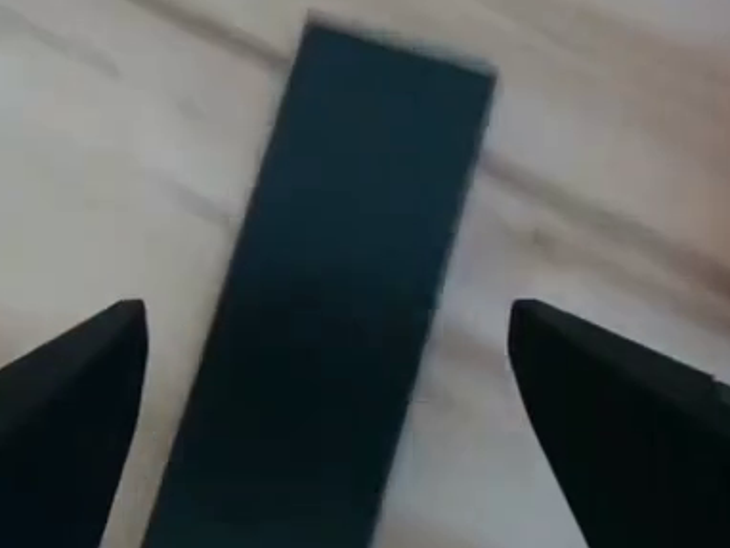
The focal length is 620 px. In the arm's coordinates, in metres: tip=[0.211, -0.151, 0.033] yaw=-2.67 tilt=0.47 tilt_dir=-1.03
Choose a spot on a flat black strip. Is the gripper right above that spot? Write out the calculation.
Flat black strip: pixel (337, 302)
Going straight down, the gripper lands at: (336, 320)
Offset right in the picture: about 0.000 m
Offset up in the picture: about 0.004 m
Picture right, in the arm's axes = (cos(yaw), sin(yaw)) = (cos(-2.67), sin(-2.67)) = (-0.891, -0.454)
Picture up, in the arm's axes = (-sin(yaw), cos(yaw)) = (0.454, -0.891)
Move = offset right * picture right + offset up * picture up = 0.000 * (-0.891, -0.454) + 0.004 * (0.454, -0.891) = (0.002, -0.004) m
Goal = tip + move = (0.211, -0.151) + (0.002, -0.004) = (0.213, -0.155) m
Distance to move = sqrt(0.002^2 + (-0.004)^2) = 0.004 m
Lined up (within 0.02 m)? 0.004 < 0.02, so yes
